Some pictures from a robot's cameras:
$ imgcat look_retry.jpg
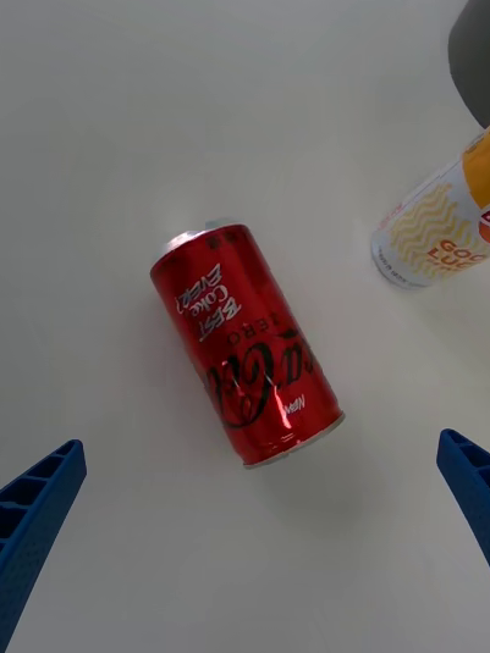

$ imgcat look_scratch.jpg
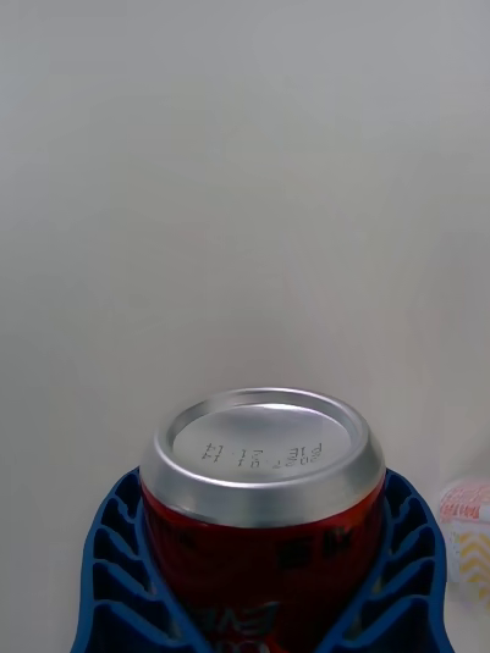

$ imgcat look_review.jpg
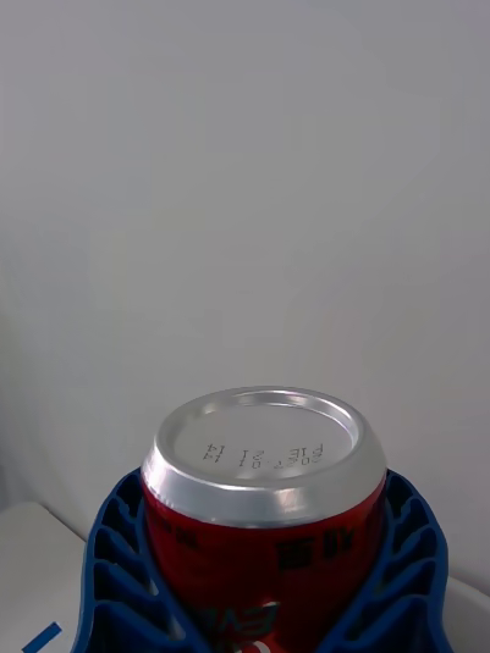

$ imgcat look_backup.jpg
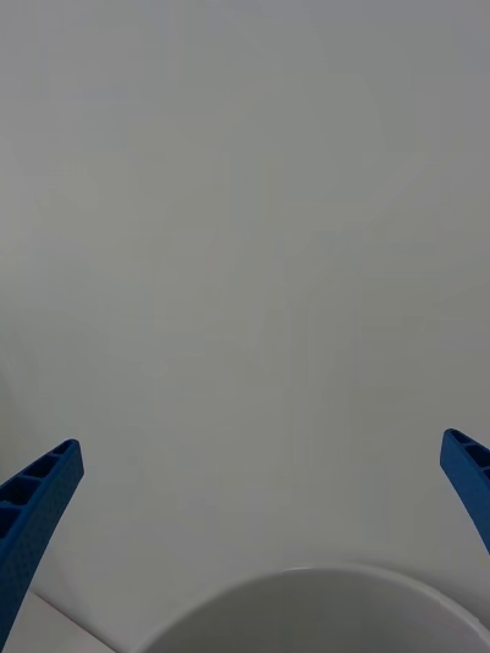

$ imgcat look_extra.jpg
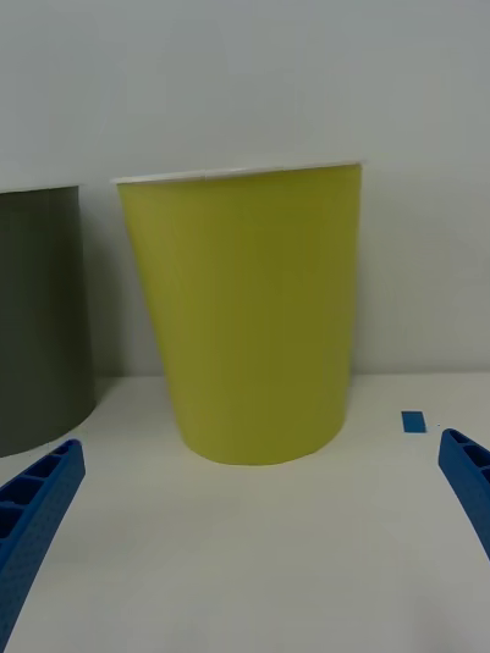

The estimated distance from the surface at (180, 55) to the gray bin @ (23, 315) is 11.3 inches.
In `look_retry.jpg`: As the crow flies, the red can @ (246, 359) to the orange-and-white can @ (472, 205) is 4.8 inches.
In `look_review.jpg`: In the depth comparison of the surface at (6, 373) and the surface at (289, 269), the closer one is the surface at (289, 269).
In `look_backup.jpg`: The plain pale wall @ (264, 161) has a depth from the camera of 10.1 inches.
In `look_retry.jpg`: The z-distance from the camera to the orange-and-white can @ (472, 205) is 8.1 inches.
